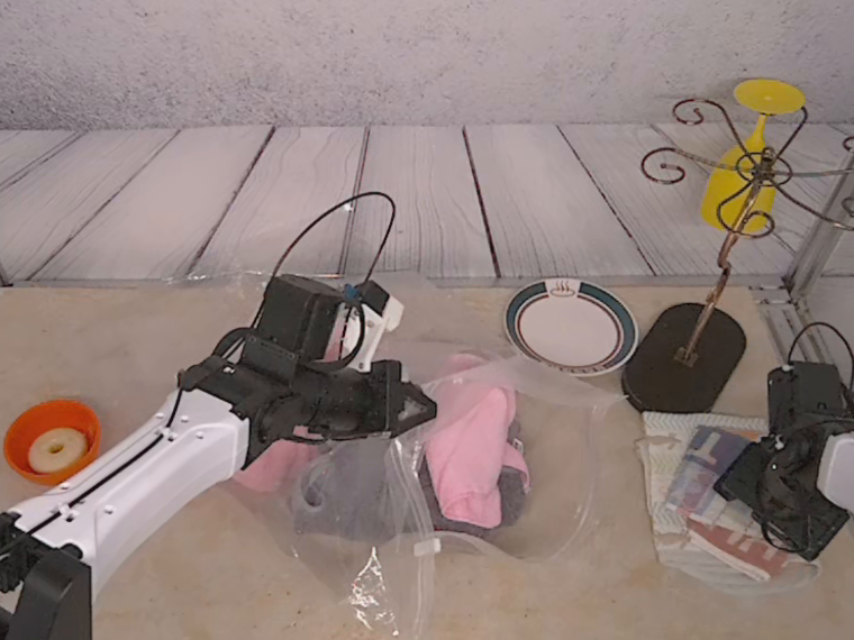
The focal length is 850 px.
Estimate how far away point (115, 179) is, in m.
1.14
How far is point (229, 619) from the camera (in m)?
0.92
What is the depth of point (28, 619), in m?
0.46
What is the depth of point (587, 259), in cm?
125.4
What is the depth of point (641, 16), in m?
0.97
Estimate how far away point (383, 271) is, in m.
1.26
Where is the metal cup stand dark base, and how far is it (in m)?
(700, 347), 1.111 m
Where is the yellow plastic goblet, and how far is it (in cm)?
(741, 189), 89.1 cm
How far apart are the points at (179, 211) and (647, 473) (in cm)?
70.2
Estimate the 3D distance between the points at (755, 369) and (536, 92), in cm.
47.2
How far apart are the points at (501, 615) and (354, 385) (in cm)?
34.0
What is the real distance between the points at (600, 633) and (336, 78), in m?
0.70
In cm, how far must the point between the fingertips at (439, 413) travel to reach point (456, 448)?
7.4
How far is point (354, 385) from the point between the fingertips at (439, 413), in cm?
12.0
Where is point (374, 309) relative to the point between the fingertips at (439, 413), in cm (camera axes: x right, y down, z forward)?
-6.5, -10.1, -4.1
